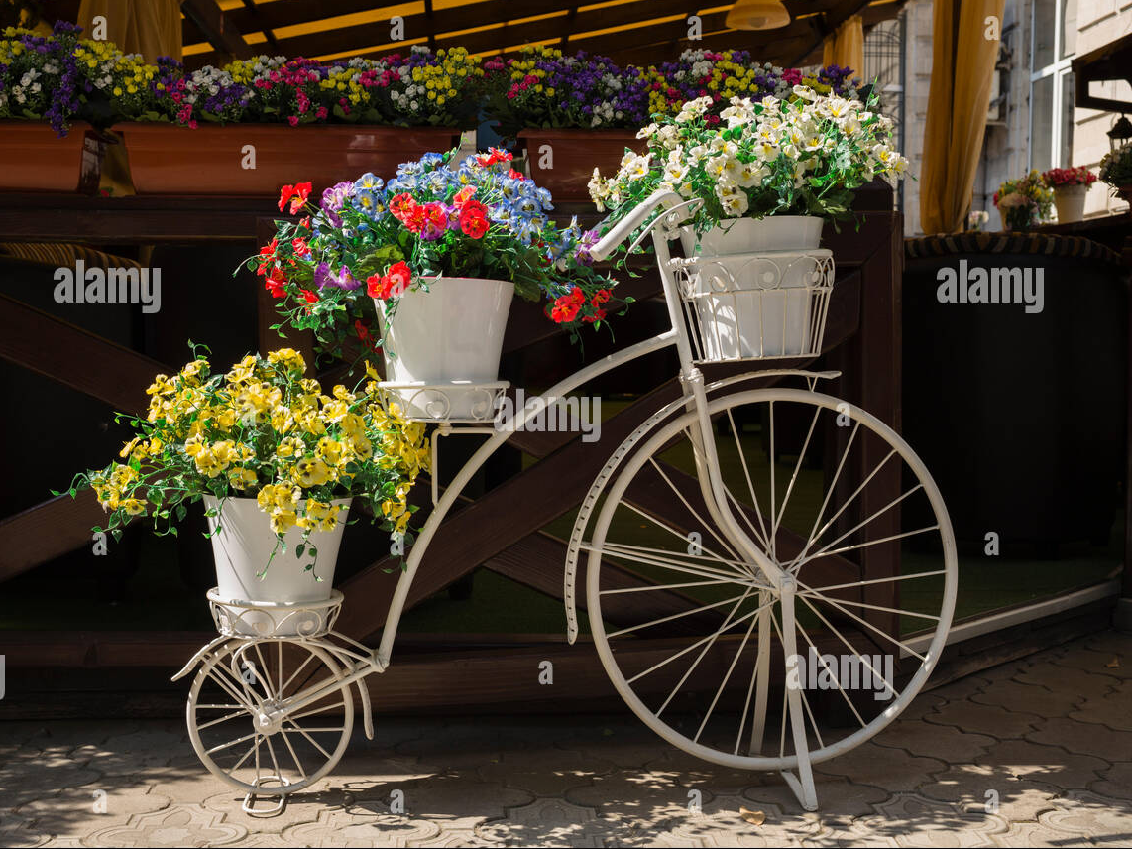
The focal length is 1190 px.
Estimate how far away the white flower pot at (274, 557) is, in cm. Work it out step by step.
Endpoints: (203, 501), (349, 501)
Physical span ≈ 26.5 cm
Span in pixels = 349 − 203 = 146 px
Distance = focal length × physical span ÷ span in pixels = 1190 × 26.5 ÷ 146 = 216.0 cm
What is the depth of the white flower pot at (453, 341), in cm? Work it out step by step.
Endpoints: (447, 277), (447, 422)
Physical span ≈ 24.9 cm
Span in pixels = 422 − 277 = 145 px
Distance = focal length × physical span ÷ span in pixels = 1190 × 24.9 ÷ 145 = 204.4 cm
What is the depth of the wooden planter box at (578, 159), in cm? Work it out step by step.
Endpoints: (520, 141), (644, 141)
Physical span ≈ 28.6 cm
Span in pixels = 644 − 520 = 124 px
Distance = focal length × physical span ÷ span in pixels = 1190 × 28.6 ÷ 124 = 274.5 cm
